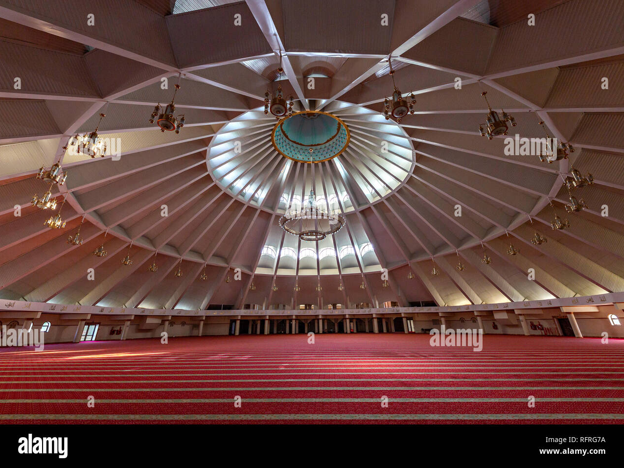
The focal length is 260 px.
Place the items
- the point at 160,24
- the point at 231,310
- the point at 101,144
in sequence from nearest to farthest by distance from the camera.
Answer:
the point at 160,24, the point at 101,144, the point at 231,310

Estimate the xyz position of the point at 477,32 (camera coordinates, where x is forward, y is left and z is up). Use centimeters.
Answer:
(623, -395, 480)

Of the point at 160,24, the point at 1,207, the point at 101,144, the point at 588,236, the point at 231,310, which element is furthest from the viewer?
the point at 231,310

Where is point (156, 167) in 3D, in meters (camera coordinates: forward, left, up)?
(12.88, 7.68, 3.27)

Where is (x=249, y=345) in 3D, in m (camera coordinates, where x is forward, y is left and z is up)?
(13.52, 3.26, -5.81)

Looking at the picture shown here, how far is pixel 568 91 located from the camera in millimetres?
6997

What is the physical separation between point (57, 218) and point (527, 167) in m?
18.9

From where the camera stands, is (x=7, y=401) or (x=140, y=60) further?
(x=140, y=60)

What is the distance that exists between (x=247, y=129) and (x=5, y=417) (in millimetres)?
13440

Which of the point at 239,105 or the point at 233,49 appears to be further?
the point at 239,105

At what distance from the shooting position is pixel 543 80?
711cm

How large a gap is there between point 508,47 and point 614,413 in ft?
23.7

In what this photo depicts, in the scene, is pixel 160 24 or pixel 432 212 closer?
pixel 160 24

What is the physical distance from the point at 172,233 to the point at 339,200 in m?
12.0

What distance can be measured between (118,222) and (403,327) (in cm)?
2570

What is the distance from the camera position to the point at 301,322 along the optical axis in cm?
2871

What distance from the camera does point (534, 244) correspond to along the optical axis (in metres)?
11.8

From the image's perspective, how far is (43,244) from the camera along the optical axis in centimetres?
1354

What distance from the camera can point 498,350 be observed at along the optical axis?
921 centimetres

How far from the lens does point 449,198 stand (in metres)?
15.9

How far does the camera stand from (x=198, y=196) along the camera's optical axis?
16.3 m

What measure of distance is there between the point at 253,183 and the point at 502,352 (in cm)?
1632

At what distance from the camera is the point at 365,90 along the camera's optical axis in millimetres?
9960
